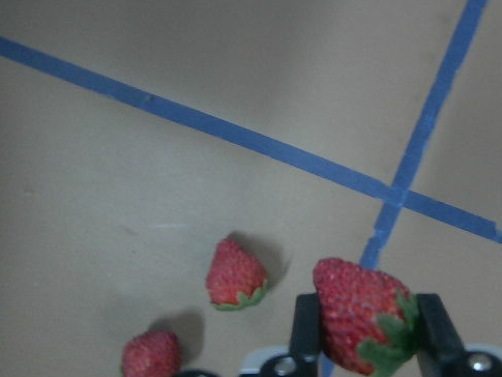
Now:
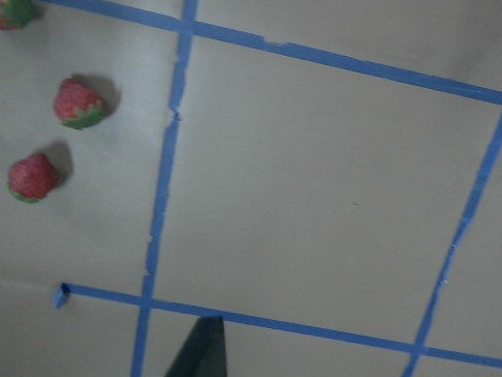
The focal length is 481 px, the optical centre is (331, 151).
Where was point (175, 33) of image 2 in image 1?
[379, 202]
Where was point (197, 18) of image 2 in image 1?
[412, 187]
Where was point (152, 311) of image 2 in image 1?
out of view
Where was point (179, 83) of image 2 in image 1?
[369, 265]
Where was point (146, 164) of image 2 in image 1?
hidden
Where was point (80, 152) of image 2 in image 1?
[215, 331]
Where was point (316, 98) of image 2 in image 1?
out of view
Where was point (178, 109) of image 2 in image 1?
hidden
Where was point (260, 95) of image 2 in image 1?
[473, 296]
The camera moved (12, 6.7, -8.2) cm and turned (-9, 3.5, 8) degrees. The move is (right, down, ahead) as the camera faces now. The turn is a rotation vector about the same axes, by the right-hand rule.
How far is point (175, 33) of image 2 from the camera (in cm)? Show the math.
Match in image 1: (379, 202)
Lens distortion: small
With the camera's turn undone = (379, 202) rotated by (9, -3.5, -8) degrees = (351, 121)
Shift in x = 351 - 175 = 176 px
Pixels from centre = 351 - 331 = 20 px
Depth = (focal length × move right - pixels from centre × move ahead) / shift = (481 × 12 - 20 × (-8.2)) / 176 = (5772 - (-164)) / 176 = 5936 / 176 = 33.7 cm
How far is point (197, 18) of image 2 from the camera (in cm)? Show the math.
Match in image 1: (412, 187)
Lens distortion: small
With the camera's turn undone = (412, 187) rotated by (9, -3.5, -8) degrees = (381, 102)
Shift in x = 381 - 197 = 184 px
Pixels from centre = 381 - 331 = 50 px
Depth = (focal length × move right - pixels from centre × move ahead) / shift = (481 × 12 - 50 × (-8.2)) / 184 = (5772 - (-410)) / 184 = 6182 / 184 = 33.6 cm
